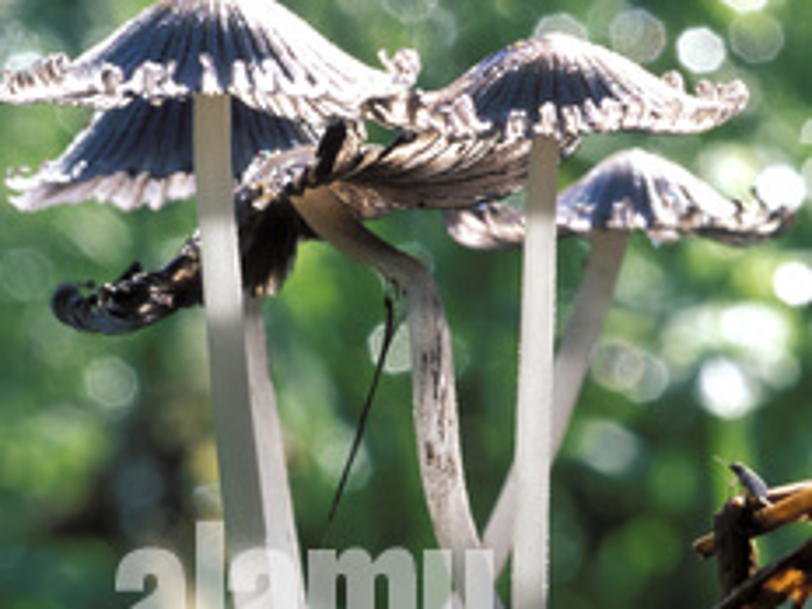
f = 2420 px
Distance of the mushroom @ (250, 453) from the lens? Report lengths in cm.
20.9 cm, roughly.

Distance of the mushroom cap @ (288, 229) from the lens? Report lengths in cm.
24.2 cm, roughly.

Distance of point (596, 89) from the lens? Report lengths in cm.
20.7 cm, roughly.

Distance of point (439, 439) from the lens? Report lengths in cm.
22.4 cm, roughly.

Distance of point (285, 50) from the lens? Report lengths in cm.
20.5 cm, roughly.

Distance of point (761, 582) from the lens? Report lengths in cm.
20.0 cm, roughly.

